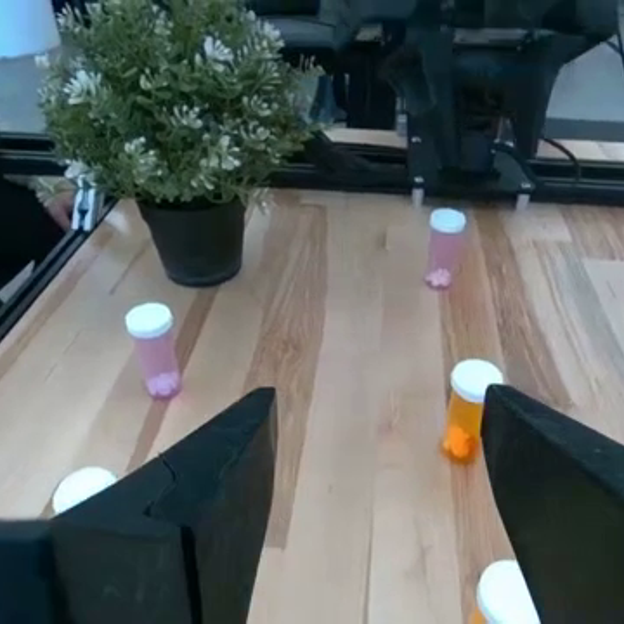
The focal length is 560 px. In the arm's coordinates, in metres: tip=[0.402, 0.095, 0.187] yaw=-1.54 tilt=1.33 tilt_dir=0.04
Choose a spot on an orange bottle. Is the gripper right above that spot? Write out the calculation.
Orange bottle: pixel (465, 411)
Going straight down, the gripper lands: below the image
Offset right in the image ≈ 0.058 m
Offset up in the image ≈ 0.142 m
Image right, in the arm's axes = (cos(yaw), sin(yaw)) = (cos(-1.54), sin(-1.54)) = (0.031, -1.000)
Image up, in the arm's axes = (-sin(yaw), cos(yaw)) = (1.000, 0.031)
Move = offset right × image right + offset up × image up = 0.058 × (0.031, -1.000) + 0.142 × (1.000, 0.031) = (0.144, -0.054) m
Target = tip + move = (0.402, 0.095) + (0.144, -0.054) = (0.546, 0.041) m
Distance to move = √(0.144² + (-0.054)²) = 0.154 m
Lined up (within 0.02 m)? 0.154 ≥ 0.02, so no
